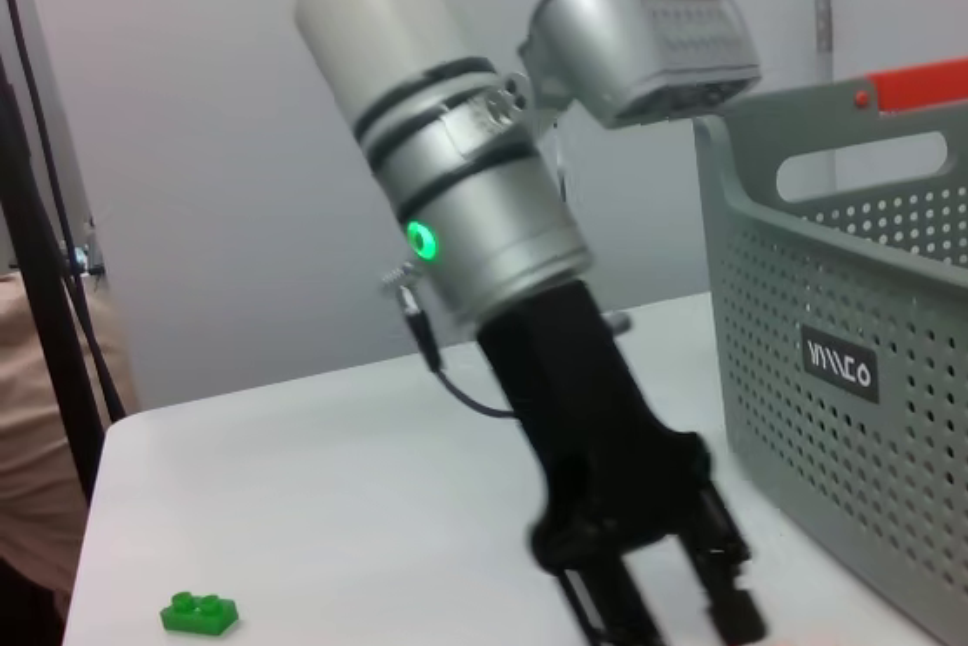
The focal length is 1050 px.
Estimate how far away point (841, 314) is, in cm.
42.6
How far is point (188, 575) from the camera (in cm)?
55.0
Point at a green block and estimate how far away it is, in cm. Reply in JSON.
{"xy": [202, 613], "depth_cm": 49.1}
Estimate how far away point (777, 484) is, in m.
0.529
